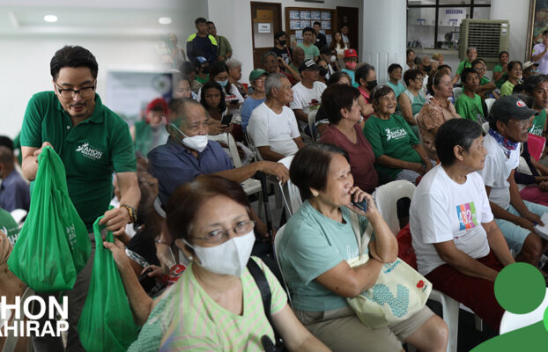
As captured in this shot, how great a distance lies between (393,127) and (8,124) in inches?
100

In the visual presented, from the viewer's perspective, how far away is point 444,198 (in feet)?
6.03

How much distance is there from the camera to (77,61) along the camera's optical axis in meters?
1.14

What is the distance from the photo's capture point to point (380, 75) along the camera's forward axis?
5988mm

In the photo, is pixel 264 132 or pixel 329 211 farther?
pixel 264 132

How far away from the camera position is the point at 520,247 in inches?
87.7

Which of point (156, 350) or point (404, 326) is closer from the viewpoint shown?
point (156, 350)

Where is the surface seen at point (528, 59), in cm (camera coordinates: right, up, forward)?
(491, 225, 868)

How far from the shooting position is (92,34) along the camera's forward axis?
1060mm

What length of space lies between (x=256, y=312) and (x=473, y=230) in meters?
1.19

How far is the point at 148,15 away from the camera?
1.10m

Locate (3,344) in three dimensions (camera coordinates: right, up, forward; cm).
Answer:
(-75, -46, 124)

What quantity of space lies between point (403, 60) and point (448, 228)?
4683 mm

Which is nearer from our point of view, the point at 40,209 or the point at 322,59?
the point at 40,209

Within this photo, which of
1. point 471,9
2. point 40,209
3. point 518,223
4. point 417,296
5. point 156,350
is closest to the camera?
point 156,350

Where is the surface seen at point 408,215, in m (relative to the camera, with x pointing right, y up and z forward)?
(0.72, -0.21, 2.41)

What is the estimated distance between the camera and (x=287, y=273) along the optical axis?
154 cm

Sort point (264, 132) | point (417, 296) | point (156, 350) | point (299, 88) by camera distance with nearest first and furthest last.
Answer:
1. point (156, 350)
2. point (417, 296)
3. point (264, 132)
4. point (299, 88)

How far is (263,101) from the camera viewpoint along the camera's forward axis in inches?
145

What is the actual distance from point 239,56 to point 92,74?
6.46 m

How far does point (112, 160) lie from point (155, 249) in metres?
0.36

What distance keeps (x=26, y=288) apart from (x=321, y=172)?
98cm

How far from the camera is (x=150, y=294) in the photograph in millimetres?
1471
